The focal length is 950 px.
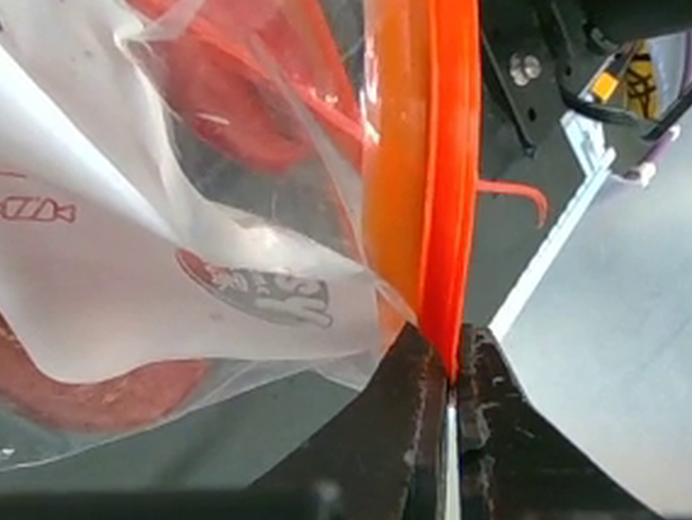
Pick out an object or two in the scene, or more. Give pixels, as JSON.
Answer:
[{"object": "zipper", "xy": [416, 3]}]

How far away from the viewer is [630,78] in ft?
1.562

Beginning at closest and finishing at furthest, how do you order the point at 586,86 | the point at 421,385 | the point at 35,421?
the point at 421,385, the point at 35,421, the point at 586,86

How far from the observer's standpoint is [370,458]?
0.308ft

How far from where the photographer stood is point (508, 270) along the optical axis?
398mm

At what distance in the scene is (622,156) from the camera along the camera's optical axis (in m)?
0.476

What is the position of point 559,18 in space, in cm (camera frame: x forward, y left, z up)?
(41.0, -9.5, 10.8)

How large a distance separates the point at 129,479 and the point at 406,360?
16.3 cm

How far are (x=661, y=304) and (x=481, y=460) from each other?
43.5cm

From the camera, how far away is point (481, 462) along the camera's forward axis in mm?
93

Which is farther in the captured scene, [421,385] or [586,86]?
[586,86]

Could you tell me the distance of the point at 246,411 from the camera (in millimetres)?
297

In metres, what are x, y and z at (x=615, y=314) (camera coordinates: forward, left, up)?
(0.463, -0.135, -0.027)

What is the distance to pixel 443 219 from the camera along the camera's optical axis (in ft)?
0.421

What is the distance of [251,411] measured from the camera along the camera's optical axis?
0.979 ft

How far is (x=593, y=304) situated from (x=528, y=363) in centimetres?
6.2

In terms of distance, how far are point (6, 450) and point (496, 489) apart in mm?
189

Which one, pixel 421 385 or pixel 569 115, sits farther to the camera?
pixel 569 115
